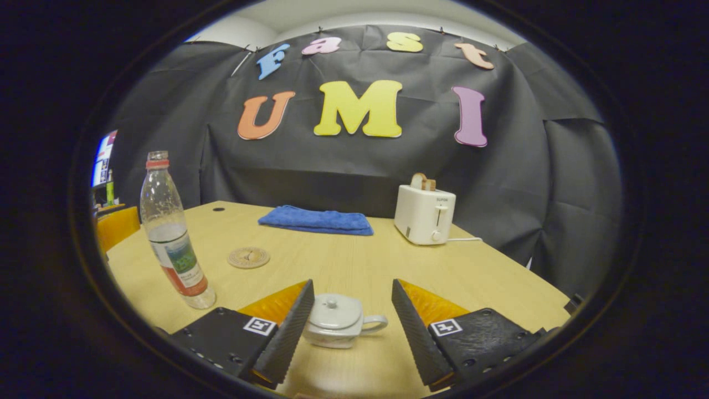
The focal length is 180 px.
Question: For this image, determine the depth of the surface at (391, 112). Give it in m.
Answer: It's about 0.618 metres away.

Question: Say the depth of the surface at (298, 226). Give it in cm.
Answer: Roughly 51.8 centimetres from the viewpoint.

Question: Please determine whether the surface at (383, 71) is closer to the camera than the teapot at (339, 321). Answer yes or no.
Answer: No

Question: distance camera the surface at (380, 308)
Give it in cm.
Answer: It's roughly 20.7 centimetres from the lens.

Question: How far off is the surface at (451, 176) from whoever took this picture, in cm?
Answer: About 62.4 centimetres.

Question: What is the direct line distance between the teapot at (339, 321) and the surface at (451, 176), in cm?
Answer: My estimate is 68.4 centimetres.

